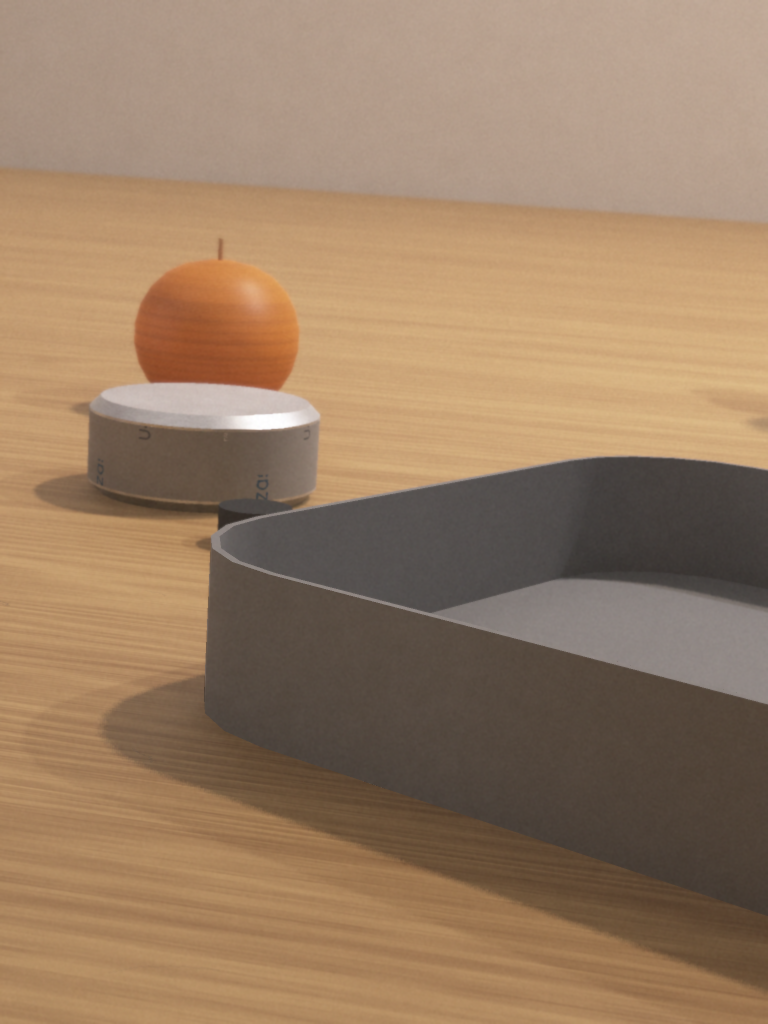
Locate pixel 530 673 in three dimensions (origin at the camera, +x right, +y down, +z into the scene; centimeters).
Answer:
(3.0, 3.3, 39.3)

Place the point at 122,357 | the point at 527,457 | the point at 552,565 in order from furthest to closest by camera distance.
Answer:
the point at 122,357 > the point at 527,457 > the point at 552,565

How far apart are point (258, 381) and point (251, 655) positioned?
448 millimetres

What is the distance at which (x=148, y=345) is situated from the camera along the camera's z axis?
0.879 meters

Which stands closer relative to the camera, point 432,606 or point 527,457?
point 432,606

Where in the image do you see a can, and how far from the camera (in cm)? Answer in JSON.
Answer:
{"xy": [201, 445], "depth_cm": 67.8}

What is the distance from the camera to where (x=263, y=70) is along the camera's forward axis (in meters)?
3.248

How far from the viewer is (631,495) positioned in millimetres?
620

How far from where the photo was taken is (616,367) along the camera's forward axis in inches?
45.89

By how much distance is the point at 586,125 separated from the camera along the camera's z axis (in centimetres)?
314.2

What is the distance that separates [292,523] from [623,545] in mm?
157

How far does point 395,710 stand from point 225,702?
5.2 cm

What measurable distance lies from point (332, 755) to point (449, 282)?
126.9cm

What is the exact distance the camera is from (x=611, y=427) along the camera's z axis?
3.072 ft

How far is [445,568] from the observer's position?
0.560 m

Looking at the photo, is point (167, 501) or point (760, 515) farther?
point (167, 501)

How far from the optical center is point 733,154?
3.097m

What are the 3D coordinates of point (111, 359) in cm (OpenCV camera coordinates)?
(-14.9, -8.4, 106.3)
